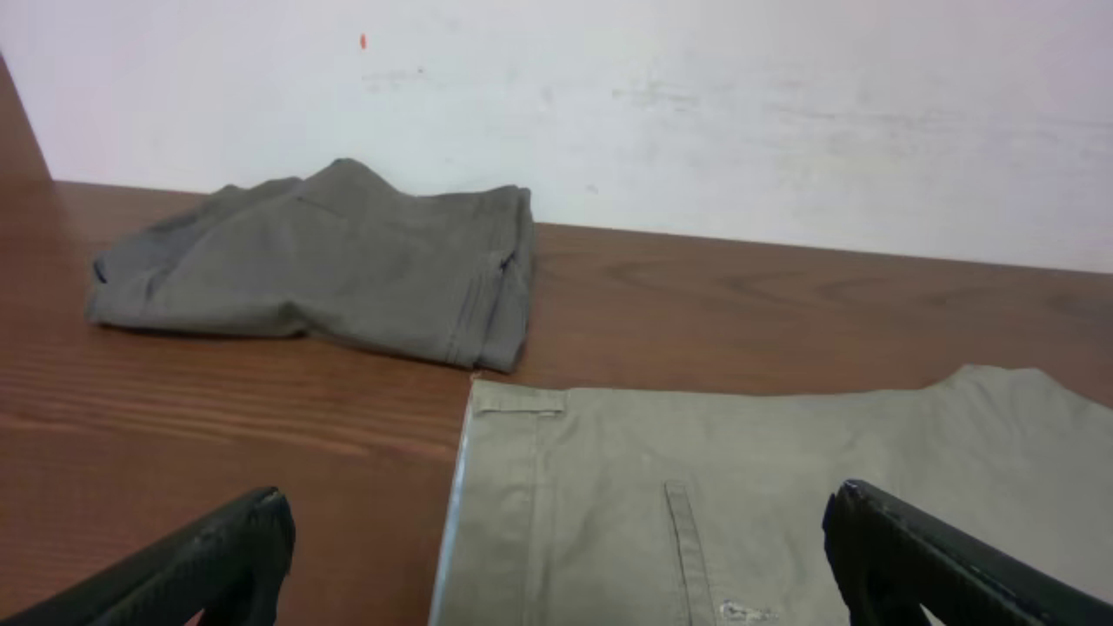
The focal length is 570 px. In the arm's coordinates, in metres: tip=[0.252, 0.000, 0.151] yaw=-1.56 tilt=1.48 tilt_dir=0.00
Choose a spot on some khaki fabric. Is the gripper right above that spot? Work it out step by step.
Khaki fabric: at (639, 496)
Going straight down, the gripper lands: below the picture
Error right in the picture ≈ 0.061 m
Error up in the picture ≈ 0.146 m
Picture right, in the arm's axes = (cos(yaw), sin(yaw)) = (cos(-1.56), sin(-1.56)) = (0.011, -1.000)
Picture up, in the arm's axes = (-sin(yaw), cos(yaw)) = (1.000, 0.011)
Move = error right × picture right + error up × picture up = 0.061 × (0.011, -1.000) + 0.146 × (1.000, 0.011) = (0.147, -0.059) m
New position = tip + move = (0.252, 0.000) + (0.147, -0.059) = (0.399, -0.059) m
Length of the move = √(0.147² + (-0.059)²) = 0.158 m
Lined up (within 0.02 m)? 0.158 ≥ 0.02, so no
